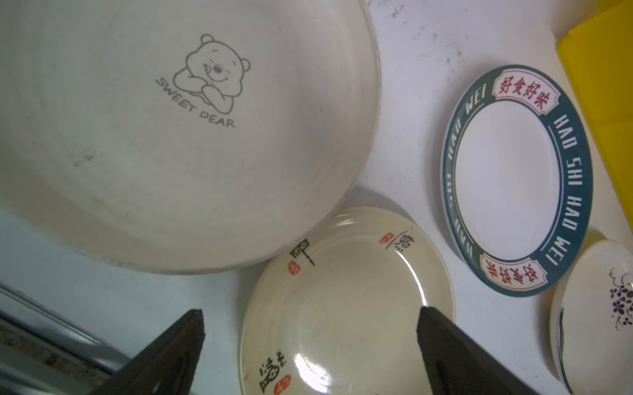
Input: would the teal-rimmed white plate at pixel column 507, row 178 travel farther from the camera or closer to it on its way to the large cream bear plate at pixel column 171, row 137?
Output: closer
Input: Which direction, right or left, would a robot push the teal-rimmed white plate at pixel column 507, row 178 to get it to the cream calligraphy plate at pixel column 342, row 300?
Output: left
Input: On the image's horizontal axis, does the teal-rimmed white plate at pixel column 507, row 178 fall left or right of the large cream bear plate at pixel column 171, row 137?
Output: right
